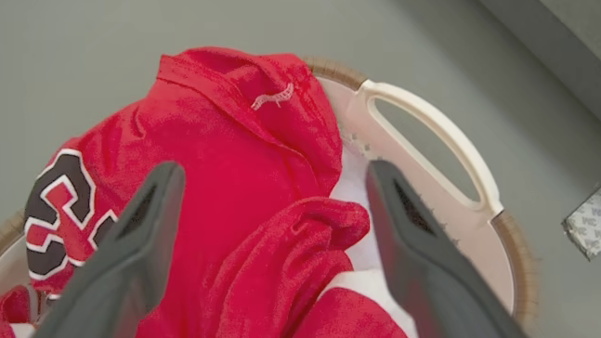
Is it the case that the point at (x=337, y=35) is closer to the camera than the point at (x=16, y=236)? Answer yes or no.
no
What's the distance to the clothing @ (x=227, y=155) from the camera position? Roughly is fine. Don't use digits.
three hundred two millimetres
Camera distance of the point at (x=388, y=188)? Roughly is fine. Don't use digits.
ninety-eight millimetres
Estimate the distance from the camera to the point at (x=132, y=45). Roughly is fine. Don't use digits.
four hundred seventy-seven millimetres
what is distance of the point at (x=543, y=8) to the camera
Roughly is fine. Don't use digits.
four hundred eighteen millimetres
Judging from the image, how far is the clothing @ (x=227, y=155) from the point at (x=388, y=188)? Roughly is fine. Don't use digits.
two hundred fifteen millimetres
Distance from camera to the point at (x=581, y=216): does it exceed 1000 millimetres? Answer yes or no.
no
